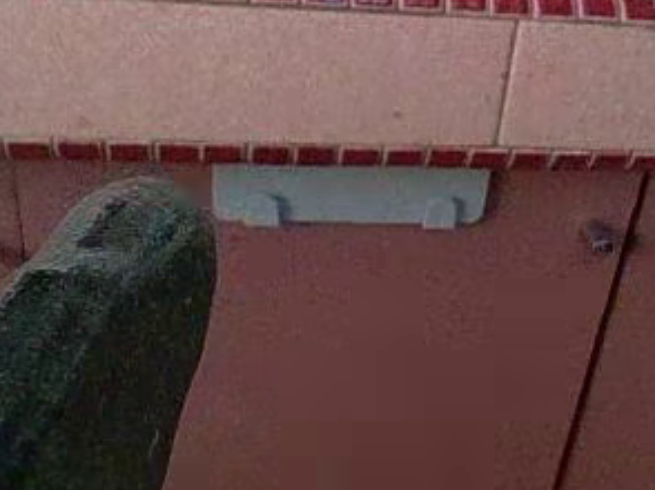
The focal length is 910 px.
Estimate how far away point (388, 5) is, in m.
0.354
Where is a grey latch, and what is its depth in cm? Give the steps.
Location: (440, 199)
Edge pixels: (212, 195), (484, 198)
Span in the image = √((484 − 212)² + (198 − 195)²) = 272 px
True span ≈ 13.8 cm
Distance = focal length × true span / span in the image = 910 × 13.8 / 272 = 46.2 cm
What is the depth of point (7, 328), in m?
0.069
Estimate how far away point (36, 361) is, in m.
0.066
